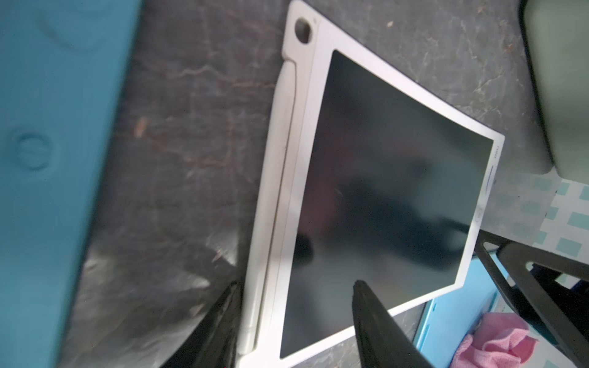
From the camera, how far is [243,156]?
3.31 inches

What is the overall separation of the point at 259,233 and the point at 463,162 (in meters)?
0.18

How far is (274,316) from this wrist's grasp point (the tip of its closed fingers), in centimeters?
1.7

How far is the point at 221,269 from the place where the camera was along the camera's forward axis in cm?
9.1

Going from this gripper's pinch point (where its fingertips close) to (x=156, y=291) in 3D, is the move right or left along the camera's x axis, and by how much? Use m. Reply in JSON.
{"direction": "left", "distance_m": 0.054}

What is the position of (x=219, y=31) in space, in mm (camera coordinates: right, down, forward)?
(-26, -48, 70)

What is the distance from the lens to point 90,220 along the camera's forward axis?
0.213 feet

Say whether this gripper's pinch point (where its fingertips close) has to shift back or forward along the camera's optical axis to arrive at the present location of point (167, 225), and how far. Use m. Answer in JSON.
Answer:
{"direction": "back", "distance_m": 0.019}

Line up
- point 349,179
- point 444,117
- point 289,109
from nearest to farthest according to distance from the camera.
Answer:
1. point 289,109
2. point 349,179
3. point 444,117

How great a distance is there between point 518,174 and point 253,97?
0.36 metres

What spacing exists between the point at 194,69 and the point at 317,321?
129mm

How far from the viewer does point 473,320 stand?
0.33m

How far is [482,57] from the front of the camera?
6.21 inches

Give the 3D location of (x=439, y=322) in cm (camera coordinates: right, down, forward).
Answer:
(17.0, 15.8, 24.3)

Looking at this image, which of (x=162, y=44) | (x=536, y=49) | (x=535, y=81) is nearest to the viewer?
(x=162, y=44)

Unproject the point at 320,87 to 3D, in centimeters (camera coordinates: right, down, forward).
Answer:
(1.1, -3.8, 9.0)

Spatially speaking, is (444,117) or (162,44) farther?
(444,117)

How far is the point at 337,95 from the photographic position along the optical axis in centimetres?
9.5

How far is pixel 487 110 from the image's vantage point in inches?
7.17

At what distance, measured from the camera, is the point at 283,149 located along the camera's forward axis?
8.7cm

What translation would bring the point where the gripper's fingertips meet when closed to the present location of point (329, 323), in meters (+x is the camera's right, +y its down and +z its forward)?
(0.020, 0.030, 0.028)

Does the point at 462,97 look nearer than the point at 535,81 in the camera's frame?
Yes

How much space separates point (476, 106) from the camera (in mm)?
170

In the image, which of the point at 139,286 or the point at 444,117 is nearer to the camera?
the point at 139,286

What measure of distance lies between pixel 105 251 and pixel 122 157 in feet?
0.10

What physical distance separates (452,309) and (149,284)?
0.33 meters

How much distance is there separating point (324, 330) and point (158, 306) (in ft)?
0.30
